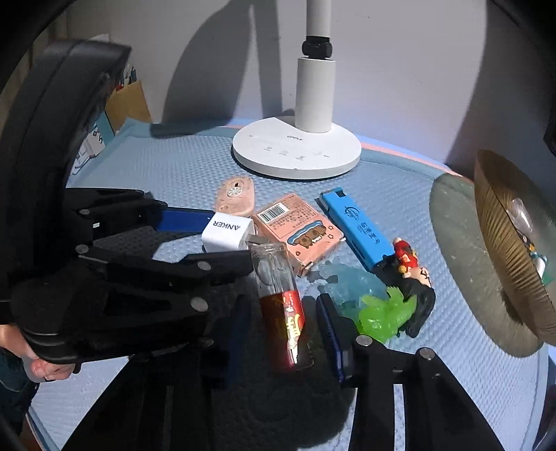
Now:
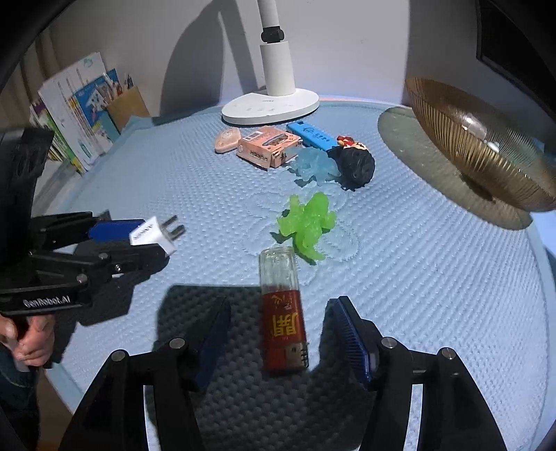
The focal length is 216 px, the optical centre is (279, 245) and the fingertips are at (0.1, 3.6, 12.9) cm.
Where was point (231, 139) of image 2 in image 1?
[240, 203]
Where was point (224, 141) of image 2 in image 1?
[229, 204]
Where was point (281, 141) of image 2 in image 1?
[317, 239]
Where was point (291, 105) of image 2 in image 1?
[326, 156]
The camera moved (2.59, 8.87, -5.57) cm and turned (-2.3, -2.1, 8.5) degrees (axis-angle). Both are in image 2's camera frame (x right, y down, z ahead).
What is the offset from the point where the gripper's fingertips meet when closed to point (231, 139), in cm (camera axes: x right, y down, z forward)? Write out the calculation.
Same point in image 1: (240, 203)
Lens distortion: too large to triangulate
Depth by eye ~ 22.9 cm
Right of the camera ~ -5.7 cm
Down from the camera ~ -12.6 cm
From the fingertips = (right, down, depth) - fingertips = (-5.7, -12.6, 22.9) - (0.1, 3.6, 12.9) = (-5.8, -16.2, 10.0) cm
Between the fingers? no
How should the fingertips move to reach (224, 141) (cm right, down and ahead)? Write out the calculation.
Same point in image 1: (229, 204)
Lens distortion: too large to triangulate
Depth by eye ~ 23.0 cm
Right of the camera ~ -6.6 cm
Down from the camera ~ -12.4 cm
From the fingertips = (right, down, depth) - fingertips = (-6.6, -12.4, 23.0) - (0.1, 3.6, 12.9) = (-6.7, -16.0, 10.1) cm
Between the fingers? no
